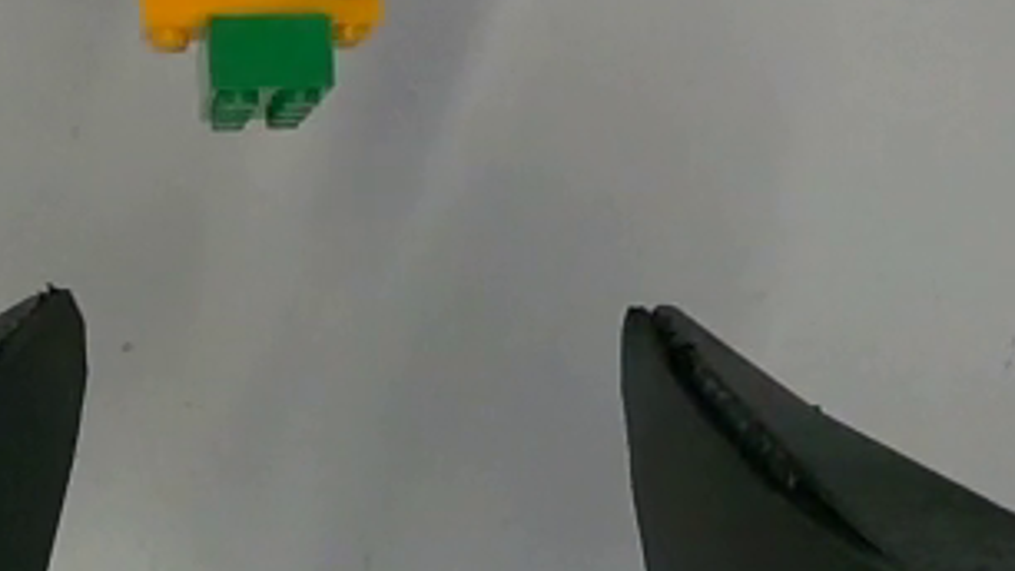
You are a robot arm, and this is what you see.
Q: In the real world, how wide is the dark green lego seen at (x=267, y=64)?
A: 0.016 metres
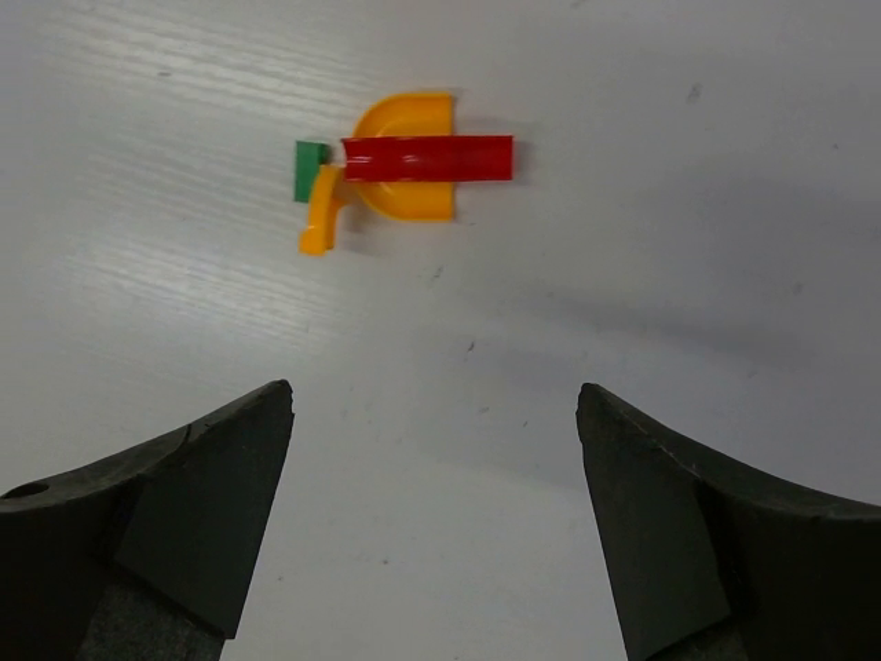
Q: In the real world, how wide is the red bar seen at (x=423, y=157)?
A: 0.015 metres
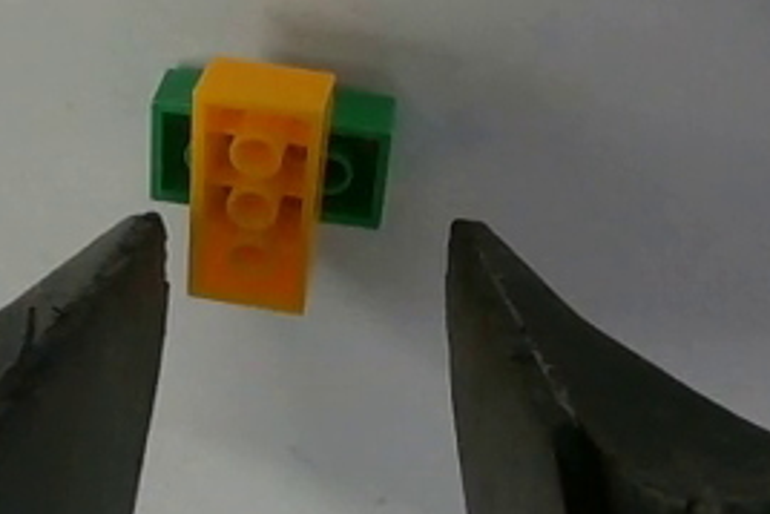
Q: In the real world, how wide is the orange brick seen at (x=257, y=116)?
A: 0.016 metres
